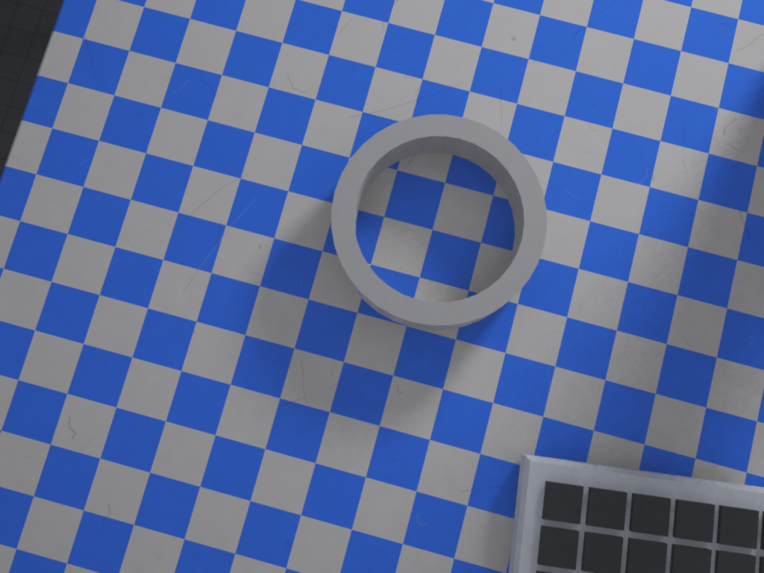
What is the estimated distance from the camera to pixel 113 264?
36.1 cm

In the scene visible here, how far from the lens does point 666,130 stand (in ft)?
1.214

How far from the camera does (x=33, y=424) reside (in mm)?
350

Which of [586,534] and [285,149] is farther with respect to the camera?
[285,149]

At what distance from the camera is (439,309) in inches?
13.14

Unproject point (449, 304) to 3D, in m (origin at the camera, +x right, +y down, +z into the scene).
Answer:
(0.030, 0.008, 0.334)

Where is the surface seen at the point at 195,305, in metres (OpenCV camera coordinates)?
(-0.088, 0.009, 0.358)

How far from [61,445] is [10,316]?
0.065 meters

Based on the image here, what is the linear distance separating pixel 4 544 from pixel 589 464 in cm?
26.4

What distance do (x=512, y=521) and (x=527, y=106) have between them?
19.6cm

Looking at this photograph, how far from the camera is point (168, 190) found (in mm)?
366

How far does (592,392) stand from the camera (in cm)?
35.3

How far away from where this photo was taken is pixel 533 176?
0.342 m

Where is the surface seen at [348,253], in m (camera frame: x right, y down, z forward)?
(-0.015, -0.015, 0.337)

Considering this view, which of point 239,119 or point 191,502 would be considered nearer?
point 191,502

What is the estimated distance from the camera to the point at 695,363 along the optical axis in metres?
0.354

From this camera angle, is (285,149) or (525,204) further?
(285,149)

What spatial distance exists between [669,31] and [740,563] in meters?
0.250

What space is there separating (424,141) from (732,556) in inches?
8.88

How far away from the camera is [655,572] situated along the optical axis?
325 mm
